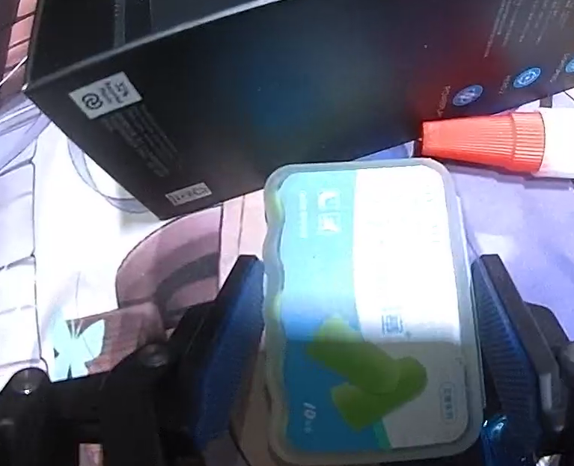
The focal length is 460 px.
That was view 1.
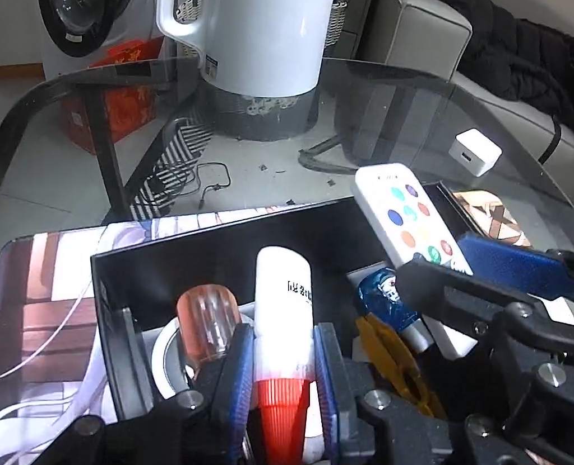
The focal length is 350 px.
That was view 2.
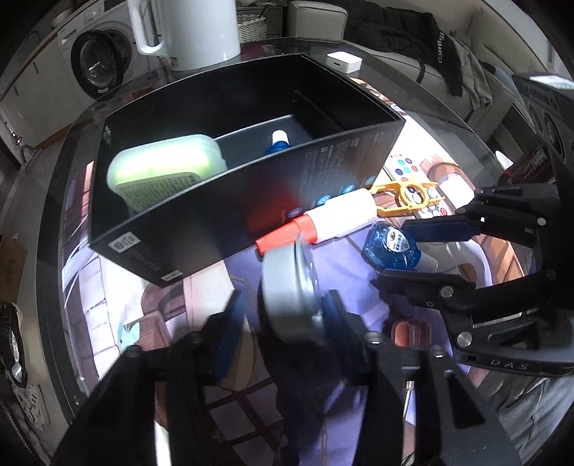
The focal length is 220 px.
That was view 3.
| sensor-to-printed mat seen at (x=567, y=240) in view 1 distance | 0.122m |
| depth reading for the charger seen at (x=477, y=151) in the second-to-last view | 0.319m |
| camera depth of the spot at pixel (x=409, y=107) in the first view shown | 0.119m |
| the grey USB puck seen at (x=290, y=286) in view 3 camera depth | 0.105m |
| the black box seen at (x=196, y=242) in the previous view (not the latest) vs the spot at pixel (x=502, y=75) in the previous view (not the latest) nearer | the black box seen at (x=196, y=242) in the previous view (not the latest) |
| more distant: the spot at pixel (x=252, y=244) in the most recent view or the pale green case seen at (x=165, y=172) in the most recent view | the spot at pixel (x=252, y=244) in the most recent view |
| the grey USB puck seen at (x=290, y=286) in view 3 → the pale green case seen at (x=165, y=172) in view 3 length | 0.075m |
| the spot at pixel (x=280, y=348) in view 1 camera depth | 0.110m |
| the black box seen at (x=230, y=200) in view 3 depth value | 0.093m |
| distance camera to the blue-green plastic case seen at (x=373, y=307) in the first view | 0.109m |
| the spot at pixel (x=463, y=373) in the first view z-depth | 0.102m |
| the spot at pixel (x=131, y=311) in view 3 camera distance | 0.120m |
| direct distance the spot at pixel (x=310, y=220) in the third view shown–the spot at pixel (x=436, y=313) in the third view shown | 0.117m |
